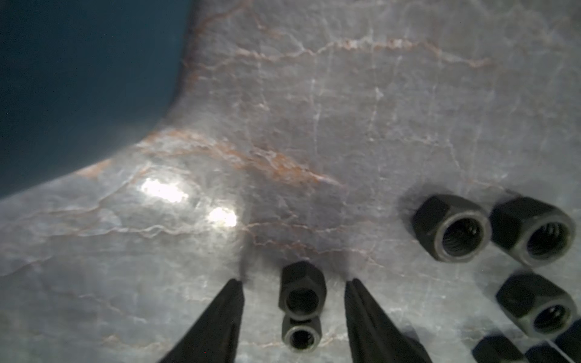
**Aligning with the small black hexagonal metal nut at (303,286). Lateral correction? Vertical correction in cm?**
right: 0.5 centimeters and up: 1.0 centimeters

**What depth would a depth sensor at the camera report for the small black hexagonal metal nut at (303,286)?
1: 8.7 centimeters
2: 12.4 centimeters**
1

